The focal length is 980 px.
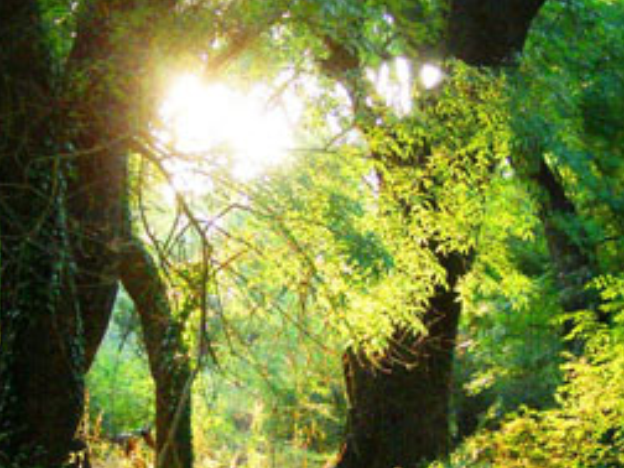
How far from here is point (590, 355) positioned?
616 centimetres

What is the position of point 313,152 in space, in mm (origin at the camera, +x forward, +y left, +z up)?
(5483, -1, 449)

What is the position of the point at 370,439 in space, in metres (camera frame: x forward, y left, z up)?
(7.66, -0.45, -1.63)

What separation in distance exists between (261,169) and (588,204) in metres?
7.84

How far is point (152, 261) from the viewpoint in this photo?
691 centimetres

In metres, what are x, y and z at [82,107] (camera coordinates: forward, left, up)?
(5.40, 1.27, 0.70)

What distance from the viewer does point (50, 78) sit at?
540 centimetres

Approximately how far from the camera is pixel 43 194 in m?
5.02

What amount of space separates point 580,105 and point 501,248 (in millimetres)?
3097

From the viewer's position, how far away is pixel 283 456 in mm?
11714

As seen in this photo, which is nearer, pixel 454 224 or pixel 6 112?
pixel 6 112

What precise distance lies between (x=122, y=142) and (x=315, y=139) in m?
2.15

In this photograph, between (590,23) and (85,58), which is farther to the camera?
(590,23)

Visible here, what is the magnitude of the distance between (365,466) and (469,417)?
8274 mm

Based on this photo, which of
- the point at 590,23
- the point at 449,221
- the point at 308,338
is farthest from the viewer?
the point at 590,23

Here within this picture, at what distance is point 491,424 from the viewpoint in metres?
13.7

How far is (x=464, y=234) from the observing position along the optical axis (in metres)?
6.53

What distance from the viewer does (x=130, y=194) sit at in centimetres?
598

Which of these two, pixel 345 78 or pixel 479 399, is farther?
pixel 479 399

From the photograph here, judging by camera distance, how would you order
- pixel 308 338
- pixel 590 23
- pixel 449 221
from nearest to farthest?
pixel 308 338 < pixel 449 221 < pixel 590 23

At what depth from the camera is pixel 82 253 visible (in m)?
5.66

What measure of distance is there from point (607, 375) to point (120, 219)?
3.01 meters

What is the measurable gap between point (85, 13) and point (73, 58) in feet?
1.04
